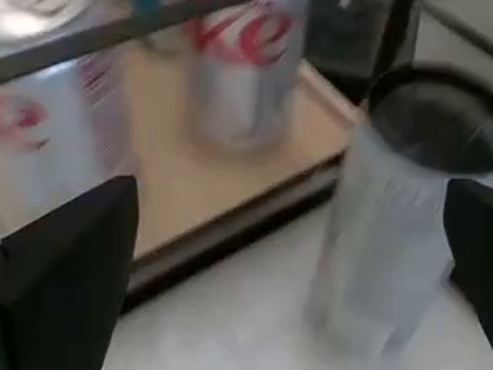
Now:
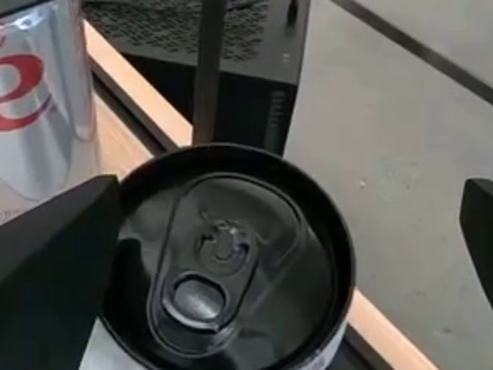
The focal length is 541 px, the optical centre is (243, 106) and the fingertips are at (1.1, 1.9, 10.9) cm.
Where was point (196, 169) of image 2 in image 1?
[426, 80]
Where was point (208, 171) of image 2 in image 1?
[437, 80]
